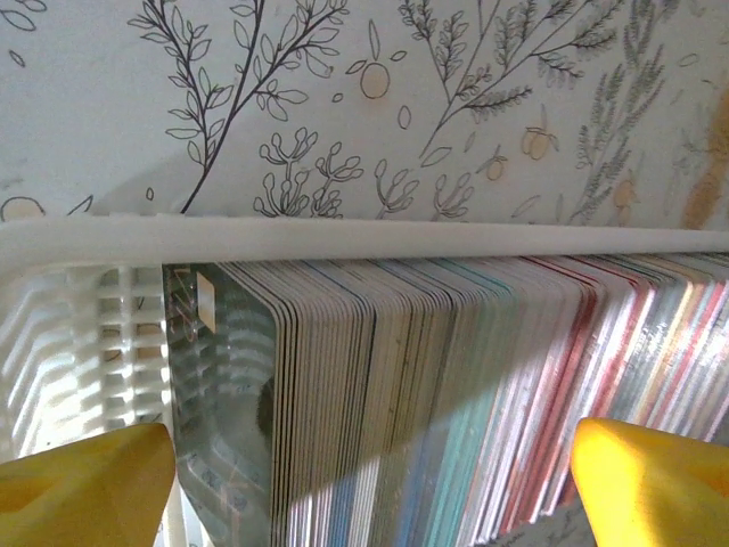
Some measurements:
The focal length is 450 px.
Q: How much farther from the camera is the surface at (171, 149) than the surface at (277, 254)? I need it in cm. Tell me briefly.
A: 2.3 centimetres behind.
Q: Which is farther away in this picture, the surface at (97, 353) or the surface at (248, 424)? Answer in a sentence.
A: The surface at (97, 353) is the farther one.
Q: the surface at (55, 188) vs the surface at (684, 515), which is further away
Answer in a sentence.
A: The surface at (55, 188) is deeper.
Q: What is the depth value of the surface at (704, 23)? I need it in cm. Tell me briefly.
A: Looks like 17.1 centimetres.
Q: I'm wondering how far the surface at (97, 353) is from the surface at (55, 188). I need it in cm. Tell me briefly.
A: ~4.2 centimetres
